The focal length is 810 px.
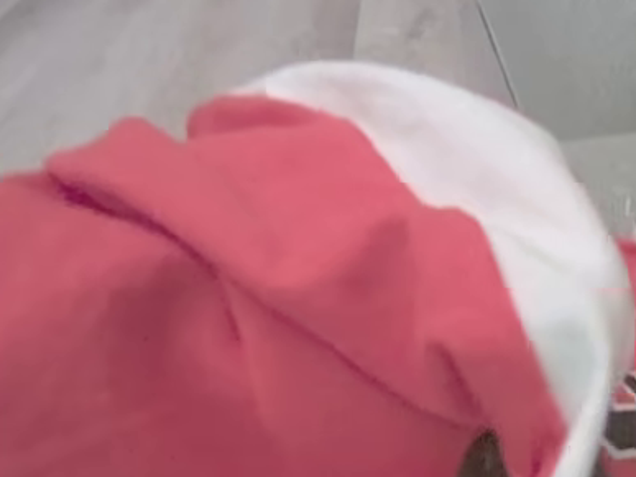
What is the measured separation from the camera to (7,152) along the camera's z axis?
4.363 feet

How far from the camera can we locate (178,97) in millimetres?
1384

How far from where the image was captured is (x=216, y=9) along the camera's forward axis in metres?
1.695

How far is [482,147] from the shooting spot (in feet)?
0.438

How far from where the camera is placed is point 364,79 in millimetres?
156

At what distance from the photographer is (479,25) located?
4.669 feet

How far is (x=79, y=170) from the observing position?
0.144 meters

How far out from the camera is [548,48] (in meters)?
0.701
